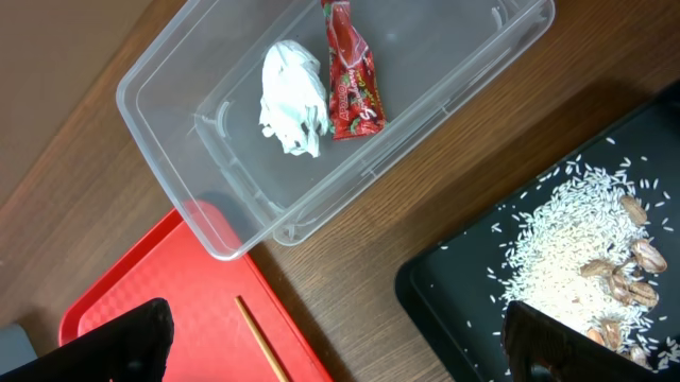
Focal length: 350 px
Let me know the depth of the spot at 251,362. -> Around 0.362 m.
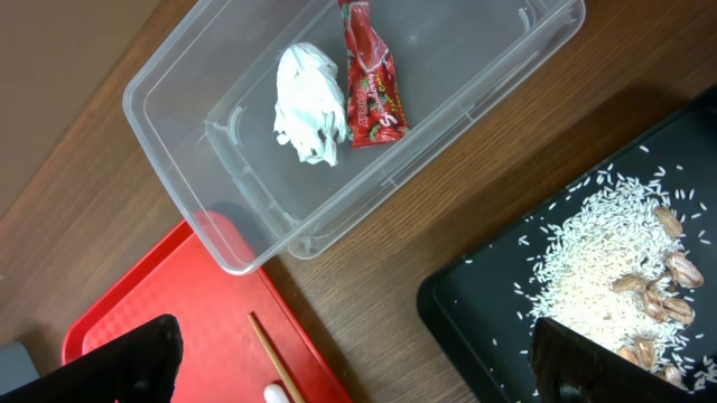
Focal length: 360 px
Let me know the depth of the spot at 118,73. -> Around 0.428 m.
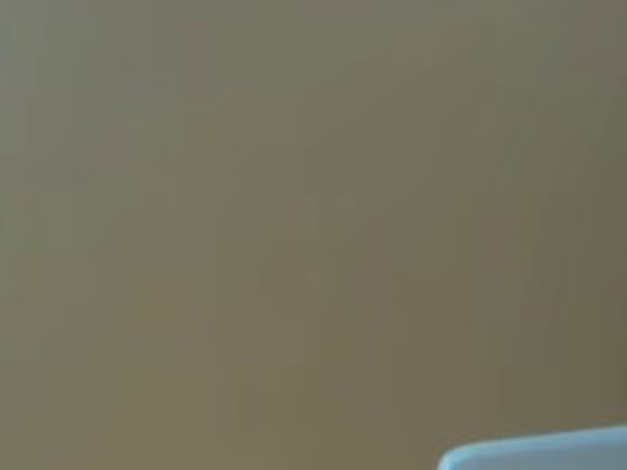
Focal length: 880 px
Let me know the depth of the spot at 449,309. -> Around 0.603 m.
